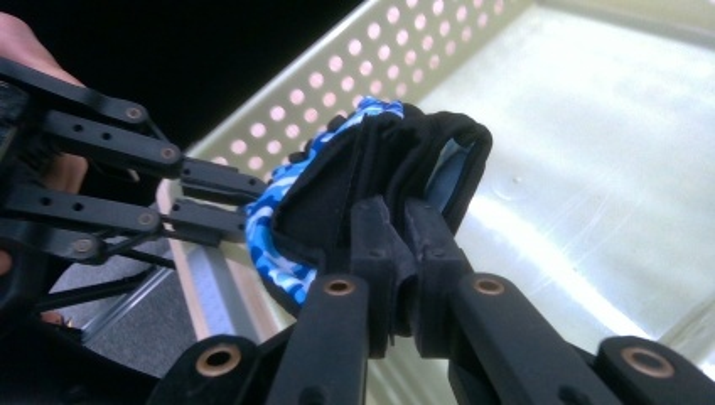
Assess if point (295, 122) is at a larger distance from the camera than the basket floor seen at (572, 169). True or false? True.
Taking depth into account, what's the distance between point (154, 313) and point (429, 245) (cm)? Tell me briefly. About 135.4 cm apart.
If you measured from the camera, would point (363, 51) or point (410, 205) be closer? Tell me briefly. Point (410, 205) sits closer.
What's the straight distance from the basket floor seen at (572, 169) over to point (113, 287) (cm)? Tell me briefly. It's about 139.9 cm.
